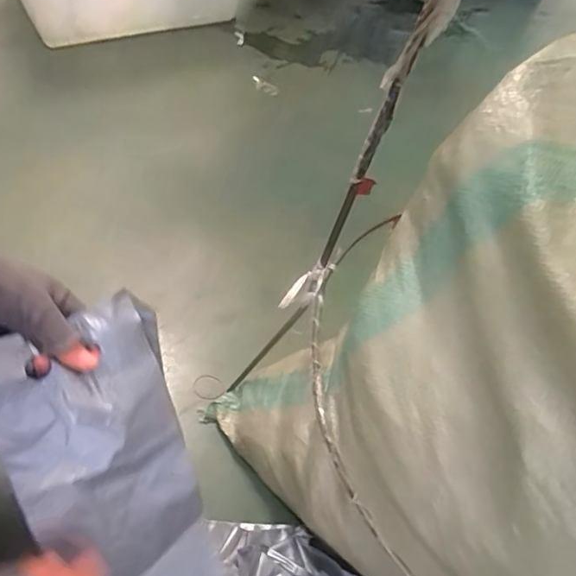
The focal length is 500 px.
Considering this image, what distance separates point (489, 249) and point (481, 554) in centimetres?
27.8

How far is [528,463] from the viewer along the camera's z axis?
0.43 metres

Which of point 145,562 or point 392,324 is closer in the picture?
point 145,562

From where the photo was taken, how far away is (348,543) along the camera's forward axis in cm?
57.4

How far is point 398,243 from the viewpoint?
24.19 inches

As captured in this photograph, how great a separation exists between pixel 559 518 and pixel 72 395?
39.8cm

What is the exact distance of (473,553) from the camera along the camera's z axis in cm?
46.9

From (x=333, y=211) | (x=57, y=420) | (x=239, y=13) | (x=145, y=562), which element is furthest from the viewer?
(x=239, y=13)

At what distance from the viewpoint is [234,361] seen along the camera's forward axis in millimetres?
890

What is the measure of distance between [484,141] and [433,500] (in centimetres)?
33.9

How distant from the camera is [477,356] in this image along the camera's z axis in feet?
1.62

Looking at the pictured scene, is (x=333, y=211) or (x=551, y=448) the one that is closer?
(x=551, y=448)

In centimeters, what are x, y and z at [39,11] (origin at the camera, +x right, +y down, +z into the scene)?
(-71.7, -76.2, 148.9)

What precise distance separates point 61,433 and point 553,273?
0.40 metres

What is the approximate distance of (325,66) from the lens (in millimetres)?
1723

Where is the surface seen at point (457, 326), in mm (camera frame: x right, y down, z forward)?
(155, 45, 516)

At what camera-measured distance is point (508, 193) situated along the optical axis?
488mm

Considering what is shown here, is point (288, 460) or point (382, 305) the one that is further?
point (288, 460)

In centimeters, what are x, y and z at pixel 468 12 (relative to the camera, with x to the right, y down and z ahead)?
(60.5, -94.0, 220.8)

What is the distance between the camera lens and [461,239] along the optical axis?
1.730 feet

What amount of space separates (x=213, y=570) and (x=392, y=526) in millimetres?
214

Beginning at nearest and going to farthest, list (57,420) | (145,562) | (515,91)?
(57,420) < (145,562) < (515,91)

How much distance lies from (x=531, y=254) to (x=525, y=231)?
19mm
